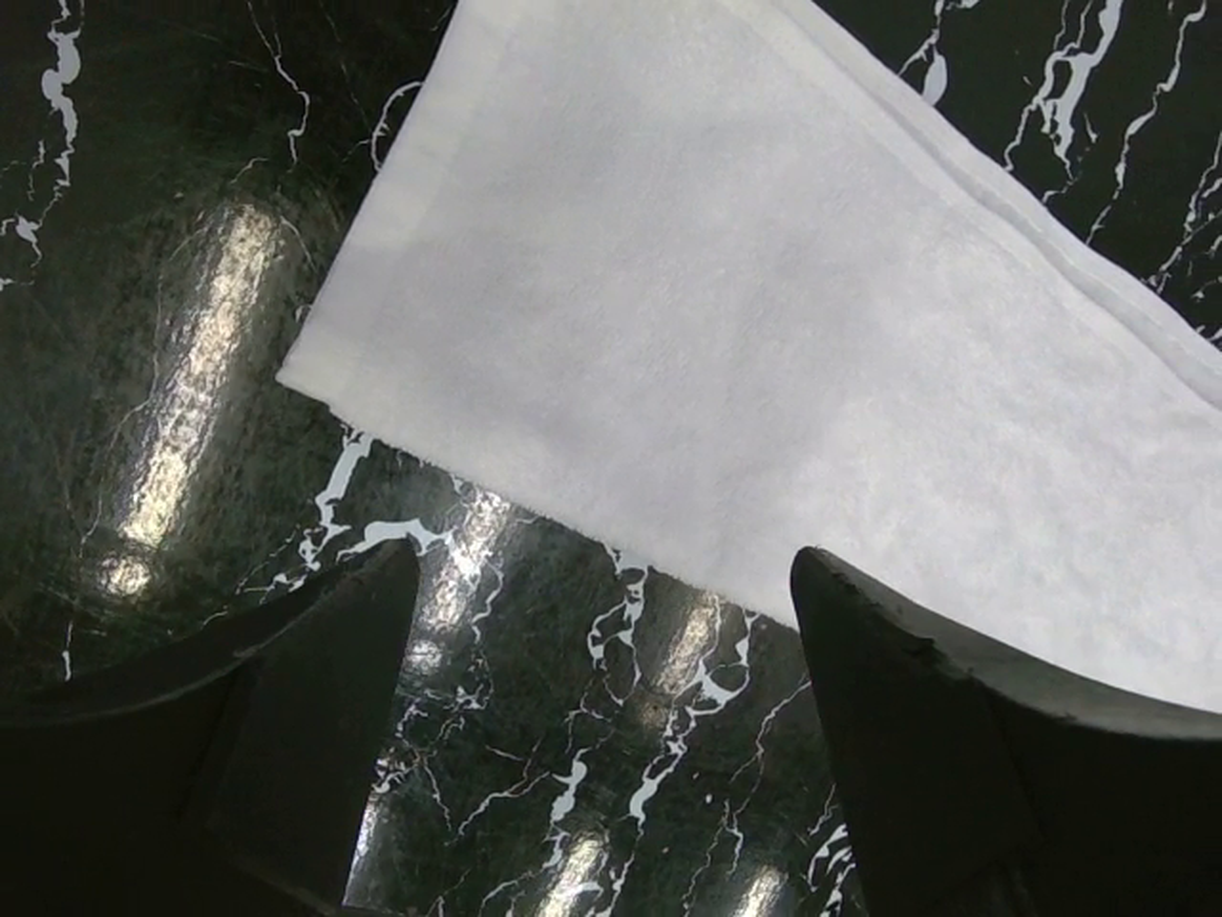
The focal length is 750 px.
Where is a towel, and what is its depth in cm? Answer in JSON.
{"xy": [676, 277], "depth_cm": 24.2}
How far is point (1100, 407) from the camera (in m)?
0.306
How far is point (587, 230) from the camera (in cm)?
23.4
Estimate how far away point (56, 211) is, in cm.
19.6
